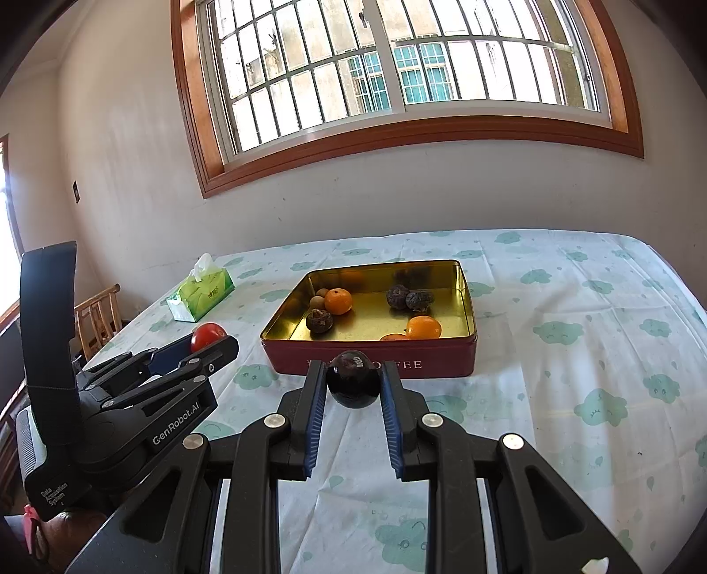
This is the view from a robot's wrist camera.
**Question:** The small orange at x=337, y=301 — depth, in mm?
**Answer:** Approx. 391 millimeters

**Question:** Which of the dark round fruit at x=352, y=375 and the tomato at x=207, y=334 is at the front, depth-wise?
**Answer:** The dark round fruit

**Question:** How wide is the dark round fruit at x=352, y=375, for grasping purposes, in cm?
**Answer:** Approx. 2.2 centimeters

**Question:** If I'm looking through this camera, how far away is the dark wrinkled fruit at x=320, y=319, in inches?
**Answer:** Approx. 14.5 inches

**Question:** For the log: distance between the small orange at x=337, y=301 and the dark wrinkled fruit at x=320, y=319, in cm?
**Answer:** Approx. 4.0 centimeters

